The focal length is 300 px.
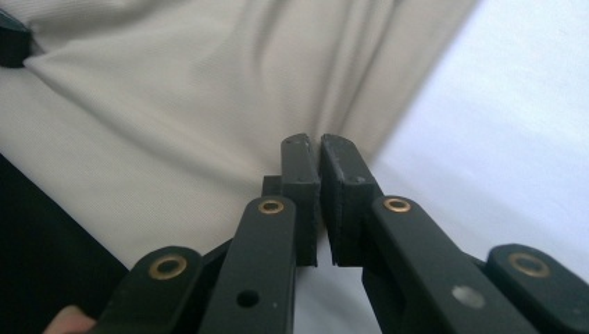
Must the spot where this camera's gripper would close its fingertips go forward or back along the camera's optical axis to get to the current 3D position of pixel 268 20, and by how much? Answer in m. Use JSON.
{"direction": "forward", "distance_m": 0.026}

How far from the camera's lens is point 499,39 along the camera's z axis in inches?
5.58

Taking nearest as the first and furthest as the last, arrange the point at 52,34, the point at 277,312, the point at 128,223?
the point at 277,312 < the point at 128,223 < the point at 52,34

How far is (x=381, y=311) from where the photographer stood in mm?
68

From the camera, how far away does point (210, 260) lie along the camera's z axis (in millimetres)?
61

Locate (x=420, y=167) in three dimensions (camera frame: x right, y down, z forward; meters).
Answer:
(0.049, 0.000, 0.116)

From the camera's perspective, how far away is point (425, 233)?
0.062m

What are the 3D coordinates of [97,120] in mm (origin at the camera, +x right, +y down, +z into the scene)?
(-80, -19, 123)

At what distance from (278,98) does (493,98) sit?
9.2 centimetres

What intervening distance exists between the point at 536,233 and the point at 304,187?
87 millimetres

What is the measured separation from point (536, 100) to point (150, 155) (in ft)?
0.523

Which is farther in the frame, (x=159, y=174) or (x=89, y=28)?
(x=89, y=28)

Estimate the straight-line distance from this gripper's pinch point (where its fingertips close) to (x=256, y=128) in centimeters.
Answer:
3.1

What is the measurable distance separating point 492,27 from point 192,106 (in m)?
0.146

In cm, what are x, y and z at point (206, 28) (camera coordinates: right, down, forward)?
(-4.0, -6.3, 13.6)

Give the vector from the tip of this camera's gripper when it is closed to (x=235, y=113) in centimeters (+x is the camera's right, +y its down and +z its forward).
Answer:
(-3.2, -2.7, 0.5)

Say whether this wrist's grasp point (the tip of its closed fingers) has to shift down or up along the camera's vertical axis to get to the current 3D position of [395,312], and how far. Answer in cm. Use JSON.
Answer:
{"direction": "down", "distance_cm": 2.3}

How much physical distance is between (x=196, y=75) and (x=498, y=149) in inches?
4.92

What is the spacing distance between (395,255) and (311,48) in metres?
0.094

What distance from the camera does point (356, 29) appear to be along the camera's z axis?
0.408 feet

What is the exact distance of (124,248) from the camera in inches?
4.08

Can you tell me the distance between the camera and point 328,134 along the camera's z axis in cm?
10.4

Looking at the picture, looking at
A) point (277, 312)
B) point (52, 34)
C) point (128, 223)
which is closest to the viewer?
point (277, 312)

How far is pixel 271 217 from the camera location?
0.224 ft

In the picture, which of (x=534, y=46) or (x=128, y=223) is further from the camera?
(x=534, y=46)

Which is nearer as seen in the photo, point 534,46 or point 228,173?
point 228,173

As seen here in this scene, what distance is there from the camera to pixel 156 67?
128 mm
